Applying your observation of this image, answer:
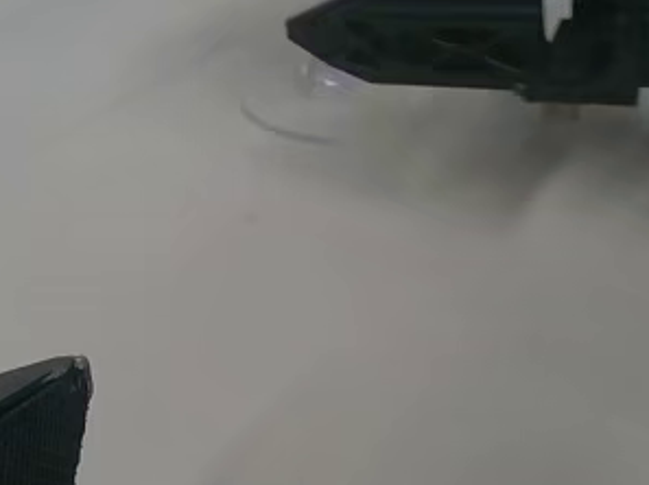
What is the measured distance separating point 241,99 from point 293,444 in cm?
16.8

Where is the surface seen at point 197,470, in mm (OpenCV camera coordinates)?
(-31, 56, 208)

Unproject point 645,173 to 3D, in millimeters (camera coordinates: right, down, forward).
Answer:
(112, -24, 306)

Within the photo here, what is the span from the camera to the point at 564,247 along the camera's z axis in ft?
0.902

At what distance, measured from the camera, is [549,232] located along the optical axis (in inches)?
11.05

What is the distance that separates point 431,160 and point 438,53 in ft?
0.210

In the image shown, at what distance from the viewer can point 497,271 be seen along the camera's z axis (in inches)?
10.43

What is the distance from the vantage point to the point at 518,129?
12.87 inches

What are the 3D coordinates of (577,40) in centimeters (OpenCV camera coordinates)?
(7.0, -5.6, 24.6)

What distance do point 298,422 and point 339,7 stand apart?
12.0 cm

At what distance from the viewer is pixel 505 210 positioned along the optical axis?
0.948 ft

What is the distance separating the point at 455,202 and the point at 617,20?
0.078m

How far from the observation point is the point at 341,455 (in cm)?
21.1

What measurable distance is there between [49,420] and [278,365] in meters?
0.148

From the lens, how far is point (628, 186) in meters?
0.300

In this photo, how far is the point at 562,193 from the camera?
0.974 ft

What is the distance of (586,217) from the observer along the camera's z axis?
0.287 m
